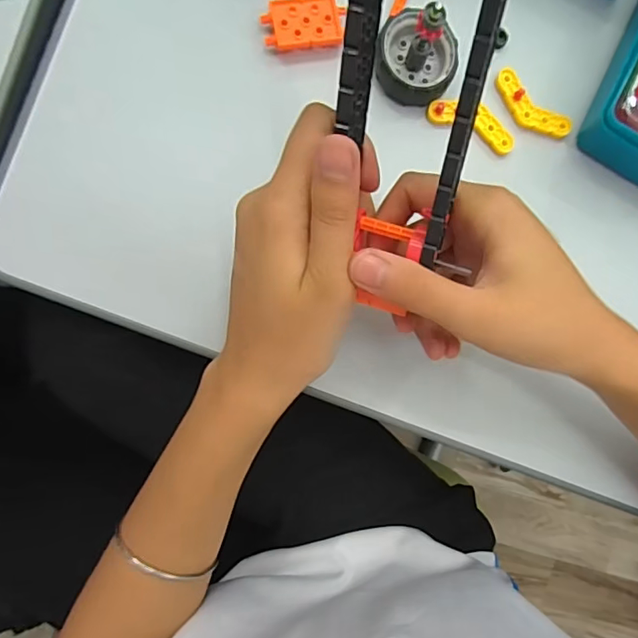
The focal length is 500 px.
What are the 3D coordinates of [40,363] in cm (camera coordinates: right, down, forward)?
(-17.9, 3.2, 35.5)

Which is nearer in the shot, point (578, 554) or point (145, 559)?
point (145, 559)

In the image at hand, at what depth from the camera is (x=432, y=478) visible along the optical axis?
46.7 centimetres

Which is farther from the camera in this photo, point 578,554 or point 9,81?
point 578,554

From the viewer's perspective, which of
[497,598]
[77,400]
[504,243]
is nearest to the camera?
[504,243]

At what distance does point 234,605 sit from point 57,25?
1.206 ft

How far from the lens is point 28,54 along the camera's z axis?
322 mm

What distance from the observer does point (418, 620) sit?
26.4 centimetres

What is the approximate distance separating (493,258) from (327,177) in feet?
0.262

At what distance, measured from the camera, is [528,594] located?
93.8 cm

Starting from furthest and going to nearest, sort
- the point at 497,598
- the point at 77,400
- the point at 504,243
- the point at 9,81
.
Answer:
the point at 77,400 > the point at 9,81 > the point at 497,598 > the point at 504,243

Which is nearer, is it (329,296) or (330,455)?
(329,296)

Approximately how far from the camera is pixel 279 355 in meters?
0.239

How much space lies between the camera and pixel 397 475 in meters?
0.429

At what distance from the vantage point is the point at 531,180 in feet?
1.088

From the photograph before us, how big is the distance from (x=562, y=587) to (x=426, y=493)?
0.777 meters

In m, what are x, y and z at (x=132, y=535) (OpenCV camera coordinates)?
(-0.106, 0.125, 0.292)

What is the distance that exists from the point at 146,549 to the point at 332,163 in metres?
0.231

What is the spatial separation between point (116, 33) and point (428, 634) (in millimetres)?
382

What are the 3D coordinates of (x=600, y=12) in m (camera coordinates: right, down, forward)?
(0.189, -0.202, 0.341)

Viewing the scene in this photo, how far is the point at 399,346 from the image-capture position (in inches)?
12.60

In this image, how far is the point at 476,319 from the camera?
0.703 feet

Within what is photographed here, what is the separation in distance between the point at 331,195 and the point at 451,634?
0.755 ft
